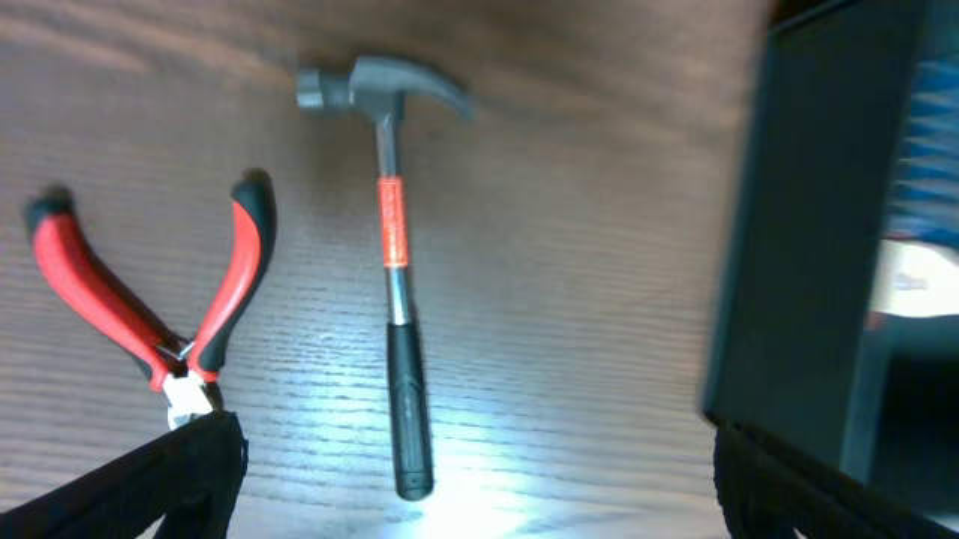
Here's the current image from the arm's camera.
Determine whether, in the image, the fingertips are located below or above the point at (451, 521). above
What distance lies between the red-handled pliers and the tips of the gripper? 15.7 cm
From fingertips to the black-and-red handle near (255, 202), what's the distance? 14.0 cm
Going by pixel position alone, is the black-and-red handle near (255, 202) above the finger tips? yes
